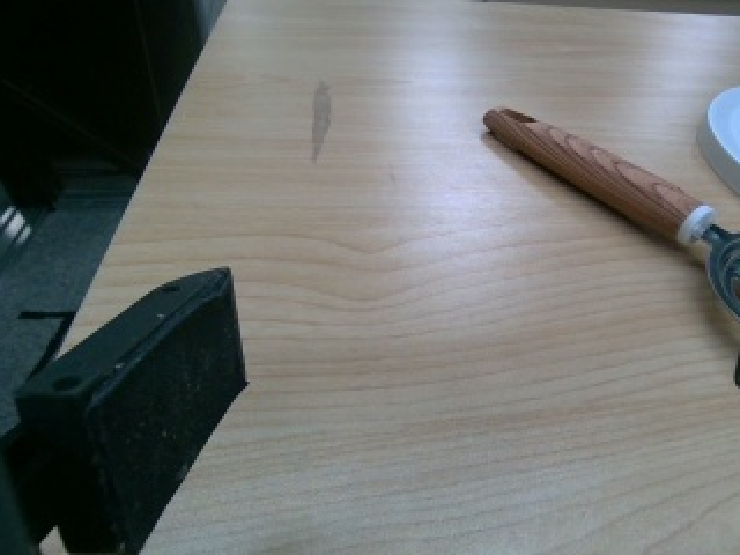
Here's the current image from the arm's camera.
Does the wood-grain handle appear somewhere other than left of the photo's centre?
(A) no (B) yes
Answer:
B
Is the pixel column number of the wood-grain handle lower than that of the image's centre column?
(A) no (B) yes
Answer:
A
